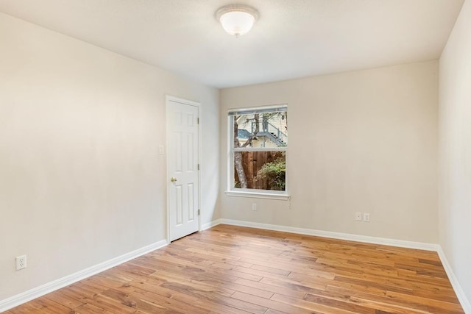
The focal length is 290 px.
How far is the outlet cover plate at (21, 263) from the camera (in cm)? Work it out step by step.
Opposite edges: (21, 255), (21, 269)
Physical size ≈ 11.8 cm
Size in the image = 269 − 255 = 14 px
Distance from the camera = focal length × physical size / size in the image = 290 × 11.8 / 14 = 244.4 cm
